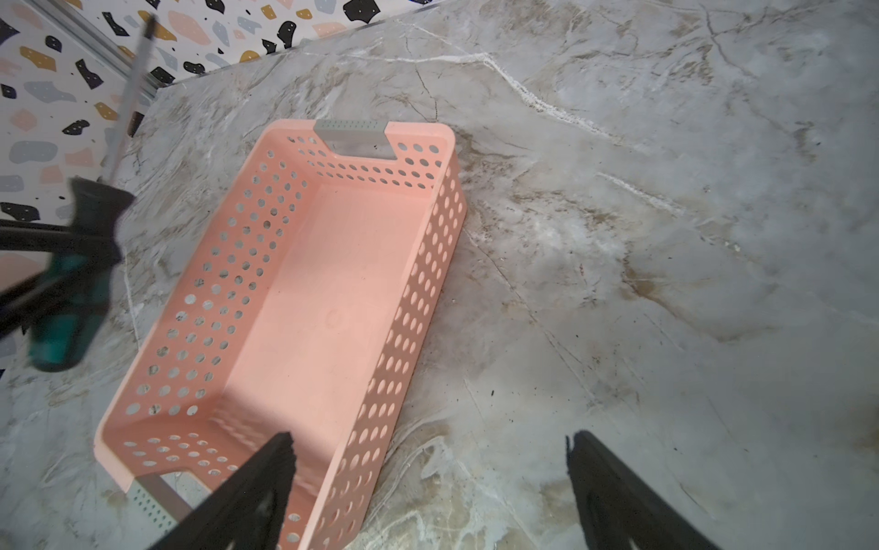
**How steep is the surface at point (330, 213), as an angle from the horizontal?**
1°

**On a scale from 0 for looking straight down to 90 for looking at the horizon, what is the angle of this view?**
28°

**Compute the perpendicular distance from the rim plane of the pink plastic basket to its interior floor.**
0.079 m

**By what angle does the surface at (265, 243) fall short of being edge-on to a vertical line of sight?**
4°

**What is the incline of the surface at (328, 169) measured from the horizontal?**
86°

